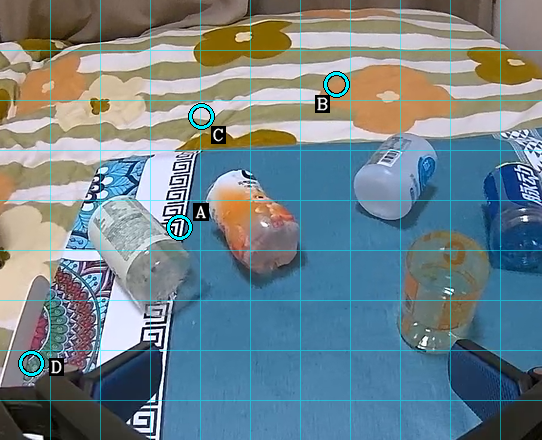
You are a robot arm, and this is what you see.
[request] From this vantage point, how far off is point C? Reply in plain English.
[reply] I'd estimate 95.2 centimeters.
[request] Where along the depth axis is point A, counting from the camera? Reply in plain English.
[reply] It's about 44.6 centimeters away.
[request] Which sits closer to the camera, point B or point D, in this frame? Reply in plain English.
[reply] That's point D.
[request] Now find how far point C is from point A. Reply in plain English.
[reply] 56.1 centimeters
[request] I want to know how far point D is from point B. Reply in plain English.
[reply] roughly 85.0 centimeters
